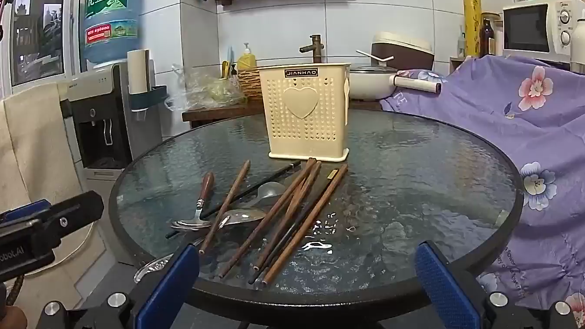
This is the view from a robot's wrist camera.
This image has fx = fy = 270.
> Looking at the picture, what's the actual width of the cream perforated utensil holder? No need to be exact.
135 mm
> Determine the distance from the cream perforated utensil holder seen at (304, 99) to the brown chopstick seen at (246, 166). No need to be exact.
138 mm
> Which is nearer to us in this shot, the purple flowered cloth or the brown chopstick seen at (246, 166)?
the brown chopstick
